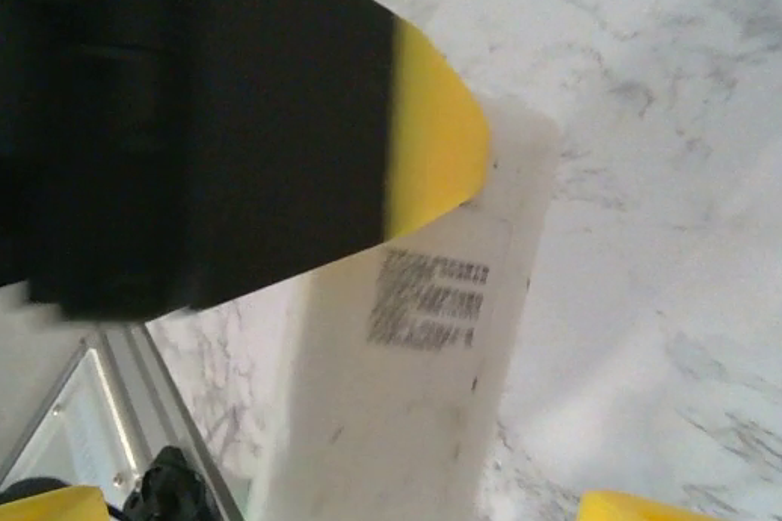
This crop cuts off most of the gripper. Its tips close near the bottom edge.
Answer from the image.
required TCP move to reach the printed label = Right: 1.8 centimetres, up: 1.3 centimetres and forward: 4.8 centimetres.
